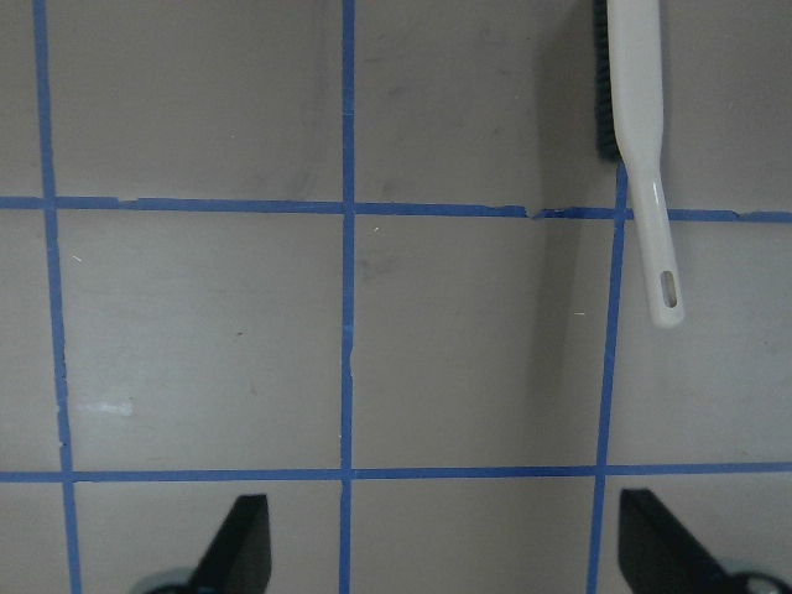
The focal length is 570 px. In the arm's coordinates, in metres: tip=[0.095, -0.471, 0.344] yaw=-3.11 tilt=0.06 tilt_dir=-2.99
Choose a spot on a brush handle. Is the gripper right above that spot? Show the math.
Brush handle: at (634, 19)
Where the gripper would land: (389, 329)
Error right in the picture ≈ 0.185 m
Error up in the picture ≈ 0.241 m
Picture right, in the arm's axes = (cos(yaw), sin(yaw)) = (cos(-3.11), sin(-3.11)) = (-1.000, -0.032)
Picture up, in the arm's axes = (-sin(yaw), cos(yaw)) = (0.032, -1.000)
Move = error right · picture right + error up · picture up = 0.185 · (-1.000, -0.032) + 0.241 · (0.032, -1.000) = (-0.177, -0.247) m
Goal = tip + move = (0.095, -0.471) + (-0.177, -0.247) = (-0.082, -0.718) m
Distance to move = √((-0.177)² + (-0.247)²) = 0.304 m
Lined up (within 0.02 m)? 0.304 ≥ 0.02, so no
